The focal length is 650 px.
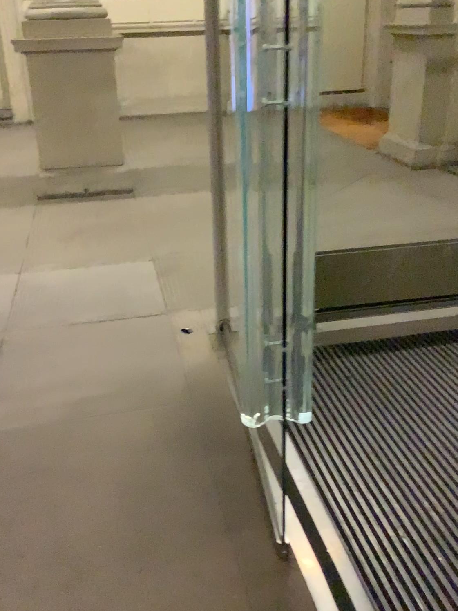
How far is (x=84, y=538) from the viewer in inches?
80.5

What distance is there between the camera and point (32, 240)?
15.5 feet

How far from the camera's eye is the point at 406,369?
2.96 metres

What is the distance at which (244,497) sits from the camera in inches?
86.5

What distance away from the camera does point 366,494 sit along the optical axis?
220 cm

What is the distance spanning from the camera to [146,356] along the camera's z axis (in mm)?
3111

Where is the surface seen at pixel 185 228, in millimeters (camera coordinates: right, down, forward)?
(-326, -585, 4897)

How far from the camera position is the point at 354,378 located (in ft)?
9.49

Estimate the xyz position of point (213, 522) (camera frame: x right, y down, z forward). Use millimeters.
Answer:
(-49, 689, 2091)

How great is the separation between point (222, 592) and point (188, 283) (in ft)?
7.57

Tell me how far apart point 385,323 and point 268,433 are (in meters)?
1.08

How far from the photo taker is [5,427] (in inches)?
102

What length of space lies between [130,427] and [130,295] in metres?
1.34

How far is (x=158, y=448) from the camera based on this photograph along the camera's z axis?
245 cm

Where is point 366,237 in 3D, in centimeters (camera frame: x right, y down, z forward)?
(98, -48, 461)

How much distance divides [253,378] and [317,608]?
2.17ft

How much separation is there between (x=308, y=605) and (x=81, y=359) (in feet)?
5.51
